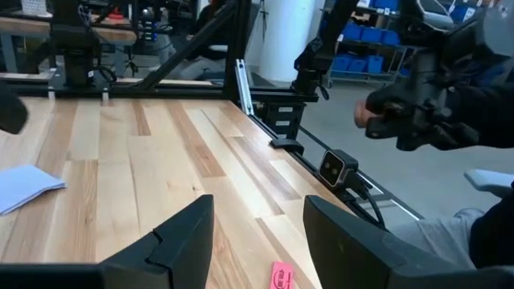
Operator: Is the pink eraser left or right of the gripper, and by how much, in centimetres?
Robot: right: 3.5 centimeters
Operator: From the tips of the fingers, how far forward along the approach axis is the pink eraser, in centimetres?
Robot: 12.8 centimeters
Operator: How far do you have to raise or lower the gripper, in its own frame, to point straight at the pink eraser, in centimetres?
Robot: down: 14.3 centimeters
